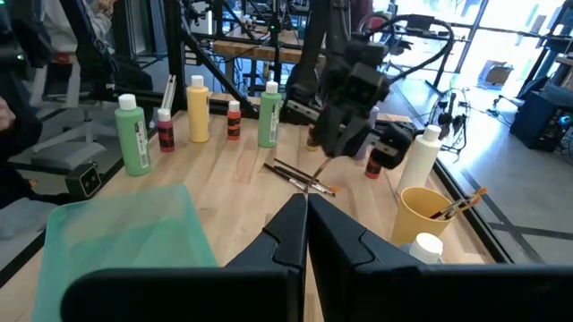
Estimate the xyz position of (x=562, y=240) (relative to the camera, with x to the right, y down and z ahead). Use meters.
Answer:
(1.731, 0.498, 1.794)

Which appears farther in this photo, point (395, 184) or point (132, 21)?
point (132, 21)

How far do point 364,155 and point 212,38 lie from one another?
150.9 cm

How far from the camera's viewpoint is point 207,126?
72.3 cm

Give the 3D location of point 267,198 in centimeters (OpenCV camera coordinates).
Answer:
(-3.3, 7.5, 57.9)

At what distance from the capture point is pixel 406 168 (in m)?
0.611

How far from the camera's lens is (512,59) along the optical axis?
13.804ft

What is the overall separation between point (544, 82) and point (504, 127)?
0.710m

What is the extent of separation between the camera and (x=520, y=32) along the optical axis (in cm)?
338.1

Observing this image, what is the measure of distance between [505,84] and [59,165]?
5552 mm

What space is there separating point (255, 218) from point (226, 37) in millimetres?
1688

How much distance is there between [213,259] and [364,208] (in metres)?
0.322

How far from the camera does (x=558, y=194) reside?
2.243 m

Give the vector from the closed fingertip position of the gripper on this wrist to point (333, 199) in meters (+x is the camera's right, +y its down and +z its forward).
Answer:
(0.091, 0.061, 0.489)

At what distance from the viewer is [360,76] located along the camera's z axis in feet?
1.255

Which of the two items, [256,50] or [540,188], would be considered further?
[540,188]

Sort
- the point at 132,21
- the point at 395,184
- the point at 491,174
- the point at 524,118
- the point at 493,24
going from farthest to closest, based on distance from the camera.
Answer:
the point at 493,24, the point at 132,21, the point at 524,118, the point at 491,174, the point at 395,184

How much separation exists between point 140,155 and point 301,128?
18.03 inches

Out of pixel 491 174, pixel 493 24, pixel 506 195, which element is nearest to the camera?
pixel 506 195

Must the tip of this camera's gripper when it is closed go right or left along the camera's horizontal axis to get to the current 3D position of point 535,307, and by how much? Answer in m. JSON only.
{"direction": "right", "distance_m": 0.022}

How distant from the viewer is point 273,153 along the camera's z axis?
0.730 meters

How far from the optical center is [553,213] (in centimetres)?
203.1

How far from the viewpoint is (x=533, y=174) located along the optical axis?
97.09 inches

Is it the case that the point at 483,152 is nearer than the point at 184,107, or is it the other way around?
the point at 184,107

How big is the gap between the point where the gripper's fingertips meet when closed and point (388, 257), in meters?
0.050

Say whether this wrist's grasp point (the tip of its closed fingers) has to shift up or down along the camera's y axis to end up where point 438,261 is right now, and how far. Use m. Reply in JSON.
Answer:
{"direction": "down", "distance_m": 0.082}

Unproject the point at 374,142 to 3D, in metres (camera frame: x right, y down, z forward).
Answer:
(0.127, -0.024, 0.409)
